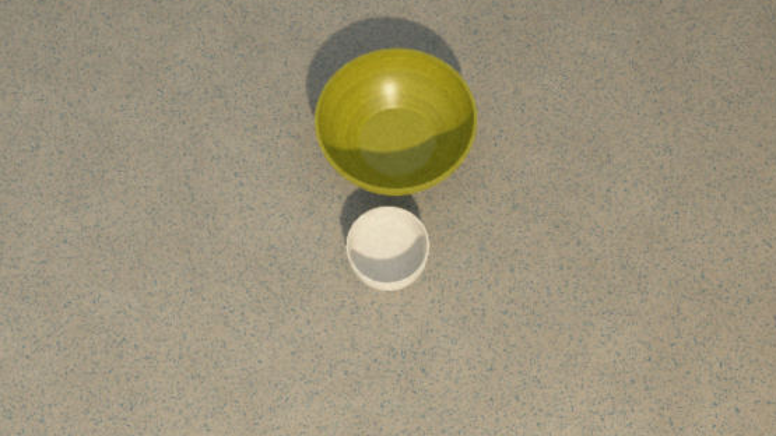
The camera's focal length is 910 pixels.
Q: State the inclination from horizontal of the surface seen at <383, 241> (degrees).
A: 0
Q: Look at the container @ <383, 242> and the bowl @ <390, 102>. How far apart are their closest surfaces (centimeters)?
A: 0.9
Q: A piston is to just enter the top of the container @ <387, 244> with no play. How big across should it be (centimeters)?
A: 5.9
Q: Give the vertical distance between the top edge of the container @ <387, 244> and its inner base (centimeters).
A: 2.3
